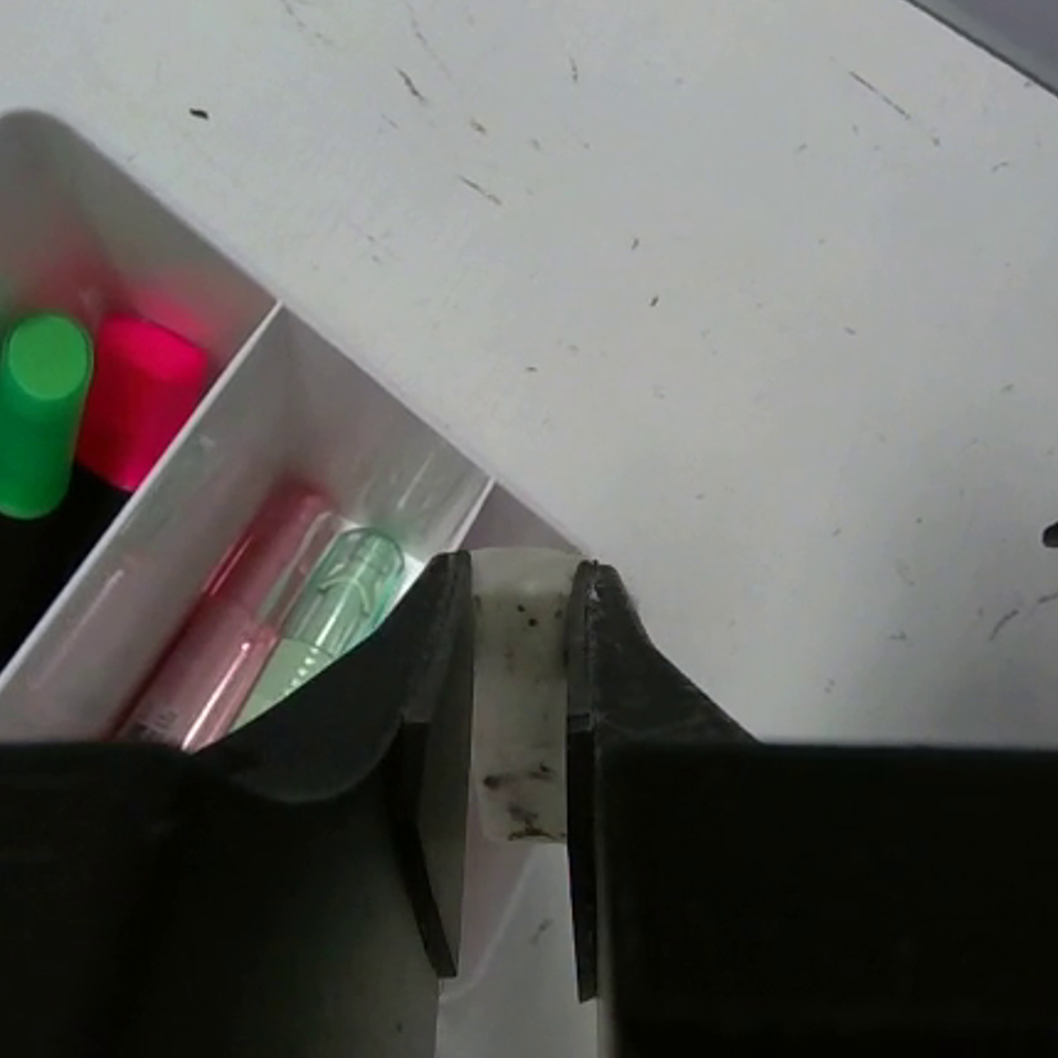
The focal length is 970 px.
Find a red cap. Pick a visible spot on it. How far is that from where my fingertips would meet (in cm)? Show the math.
Where the fingertips would meet: pixel (528, 584), depth ≈ 14.9 cm
Red cap: pixel (151, 373), depth ≈ 20.1 cm
Forward = object depth - fingertip depth = 20.1 - 14.9 = 5.2 cm
Right of the fingertips ≈ -8.1 cm
Down from the fingertips ≈ -3.8 cm
Distance = √(forward² + right² + down²) = √(5.2² + (-8.1)² + (-3.8)²) = 10.3 cm
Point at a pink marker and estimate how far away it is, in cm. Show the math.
Position in the image: (196, 694)
Edges: (201, 604), (273, 648)
Span in pixels = √((273 - 201)² + (648 - 604)²) = 84 px
Physical span ≈ 2.2 cm
Depth = focal length · physical span / span in pixels = 970 · 2.2 / 84 = 25.4 cm
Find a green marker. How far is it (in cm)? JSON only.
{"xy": [48, 356], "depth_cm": 17.7}
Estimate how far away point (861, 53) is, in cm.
38.8
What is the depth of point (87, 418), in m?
0.202
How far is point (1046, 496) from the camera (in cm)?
34.6
